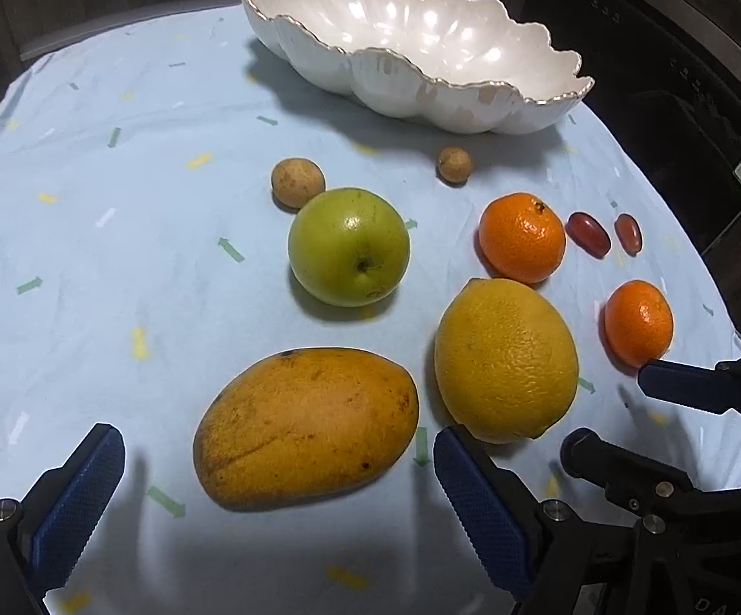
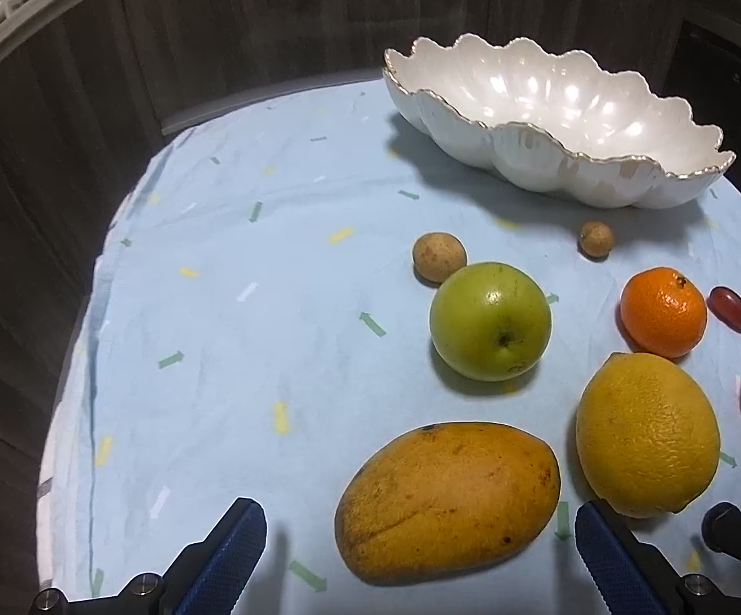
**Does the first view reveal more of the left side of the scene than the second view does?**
no

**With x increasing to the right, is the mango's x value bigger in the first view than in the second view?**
no

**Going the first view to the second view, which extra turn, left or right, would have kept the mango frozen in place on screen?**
right

